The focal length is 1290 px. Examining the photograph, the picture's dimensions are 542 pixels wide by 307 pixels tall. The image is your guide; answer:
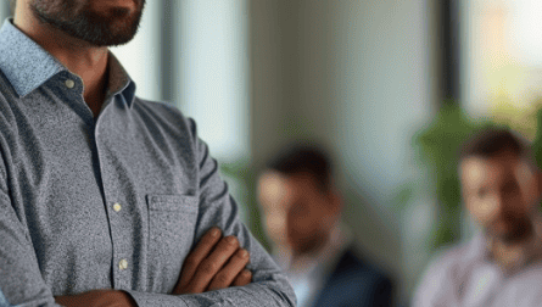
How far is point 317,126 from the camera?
633 cm

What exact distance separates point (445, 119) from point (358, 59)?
81cm

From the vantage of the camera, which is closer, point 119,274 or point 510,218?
point 119,274

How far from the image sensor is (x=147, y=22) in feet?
20.2

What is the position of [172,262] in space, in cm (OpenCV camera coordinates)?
(-15, 17, 196)

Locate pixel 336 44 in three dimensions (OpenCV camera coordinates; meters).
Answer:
(0.32, -0.53, 6.28)

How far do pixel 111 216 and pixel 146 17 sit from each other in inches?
171

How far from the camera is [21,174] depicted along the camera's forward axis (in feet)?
5.85

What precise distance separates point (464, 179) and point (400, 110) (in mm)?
2084

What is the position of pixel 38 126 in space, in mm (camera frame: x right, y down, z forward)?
(-334, -39, 1841)

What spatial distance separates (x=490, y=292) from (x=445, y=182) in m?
1.50

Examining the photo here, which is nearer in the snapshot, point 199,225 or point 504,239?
point 199,225

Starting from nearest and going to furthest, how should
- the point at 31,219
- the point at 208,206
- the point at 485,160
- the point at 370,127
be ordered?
the point at 31,219, the point at 208,206, the point at 485,160, the point at 370,127

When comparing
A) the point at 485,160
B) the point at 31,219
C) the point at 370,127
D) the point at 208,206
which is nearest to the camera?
the point at 31,219

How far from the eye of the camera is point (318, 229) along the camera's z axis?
174 inches

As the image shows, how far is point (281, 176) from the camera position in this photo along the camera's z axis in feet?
14.4

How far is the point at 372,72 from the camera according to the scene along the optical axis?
243 inches

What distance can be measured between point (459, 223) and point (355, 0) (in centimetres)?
118

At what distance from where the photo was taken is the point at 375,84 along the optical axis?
616 centimetres

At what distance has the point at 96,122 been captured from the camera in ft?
6.22

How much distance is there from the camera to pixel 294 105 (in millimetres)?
6381

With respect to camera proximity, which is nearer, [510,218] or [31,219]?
[31,219]

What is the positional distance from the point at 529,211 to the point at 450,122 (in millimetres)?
1529
